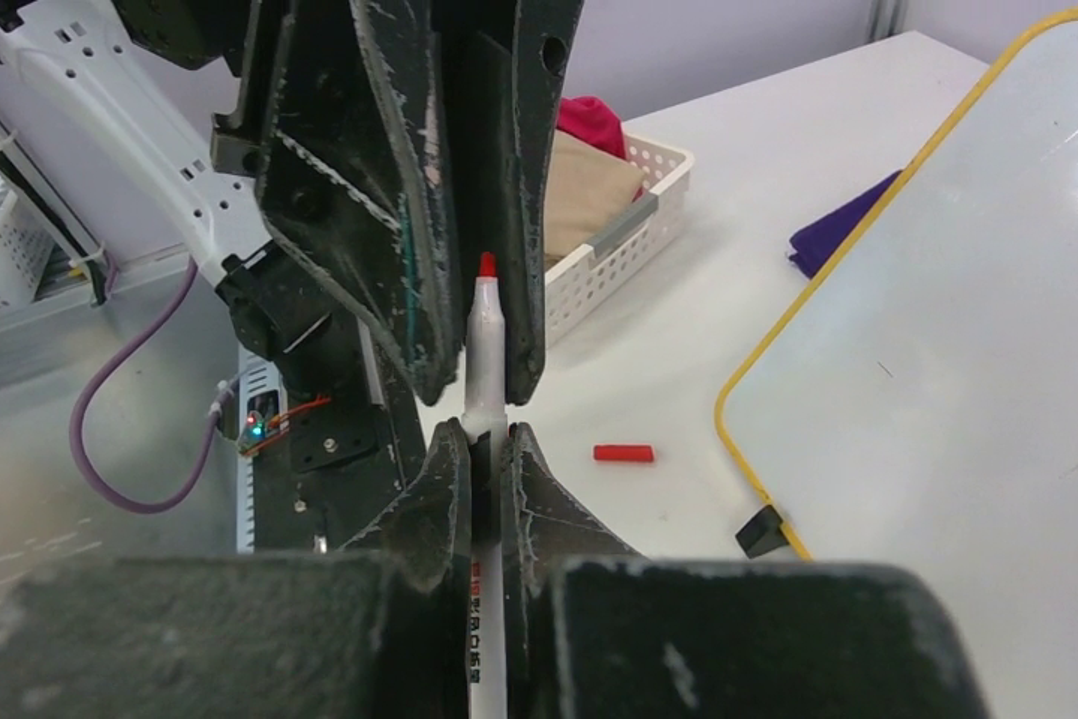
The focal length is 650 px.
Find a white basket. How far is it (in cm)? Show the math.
Location: (587, 276)
Endpoints: (567, 331), (675, 148)
Apparent size = sqrt((675 - 567)**2 + (331 - 148)**2) = 212 px
Physical size ~ 19.0 cm
Depth = focal length * physical size / apparent size = 650 * 19.0 / 212 = 58.3 cm
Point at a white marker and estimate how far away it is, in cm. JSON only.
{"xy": [485, 325], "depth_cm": 13.1}
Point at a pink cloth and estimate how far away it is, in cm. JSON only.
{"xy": [587, 119], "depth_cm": 59.5}
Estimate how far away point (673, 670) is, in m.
0.031
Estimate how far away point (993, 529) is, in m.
0.287
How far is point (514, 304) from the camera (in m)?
0.136
